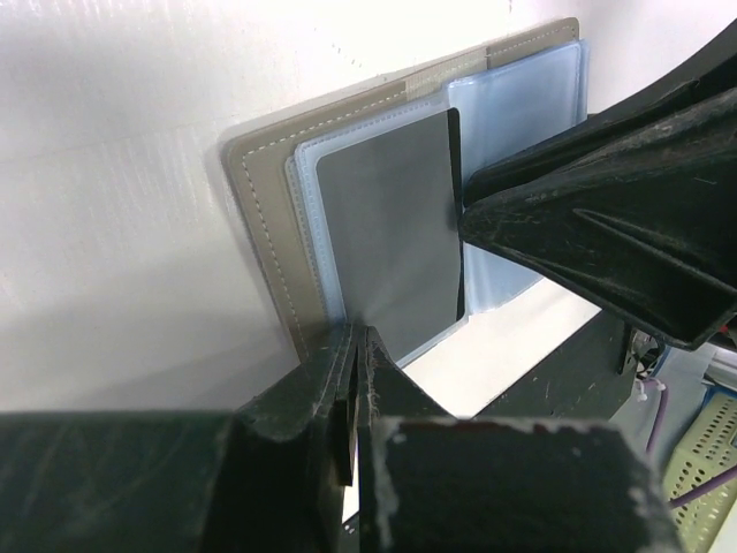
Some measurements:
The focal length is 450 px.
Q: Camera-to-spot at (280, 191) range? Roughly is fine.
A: 122 mm
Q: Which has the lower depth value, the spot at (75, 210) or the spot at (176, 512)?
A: the spot at (176, 512)
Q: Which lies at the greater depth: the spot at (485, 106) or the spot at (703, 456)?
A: the spot at (703, 456)
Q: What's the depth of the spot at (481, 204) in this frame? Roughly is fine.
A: 151 mm
